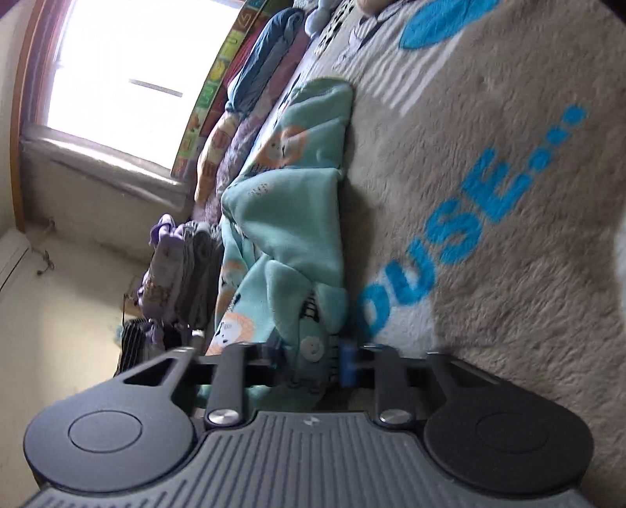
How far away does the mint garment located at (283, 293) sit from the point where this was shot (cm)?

about 13.3 cm

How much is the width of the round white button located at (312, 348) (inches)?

about 0.4 in

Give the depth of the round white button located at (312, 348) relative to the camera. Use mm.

about 124 mm

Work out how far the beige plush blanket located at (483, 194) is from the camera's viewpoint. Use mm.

about 99 mm

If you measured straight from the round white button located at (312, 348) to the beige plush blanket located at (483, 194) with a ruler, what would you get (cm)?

about 9.7 cm

